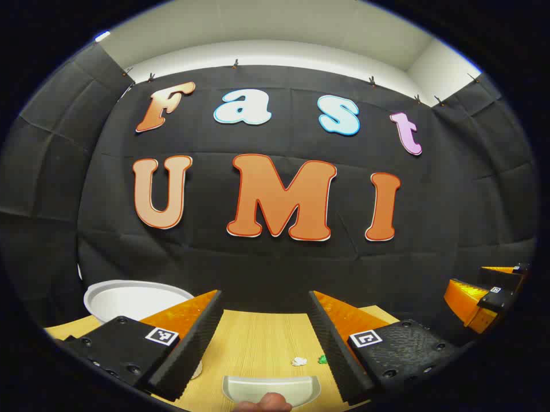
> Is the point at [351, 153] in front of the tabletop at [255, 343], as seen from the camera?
no
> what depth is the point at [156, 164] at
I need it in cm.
Somewhere near 50.9 centimetres.
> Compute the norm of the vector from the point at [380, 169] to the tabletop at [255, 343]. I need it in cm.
My estimate is 74.6 centimetres.
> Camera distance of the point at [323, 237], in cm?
53.5 centimetres from the camera.
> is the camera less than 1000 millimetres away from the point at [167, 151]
yes
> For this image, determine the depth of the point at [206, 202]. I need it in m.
Close to 0.517 metres.
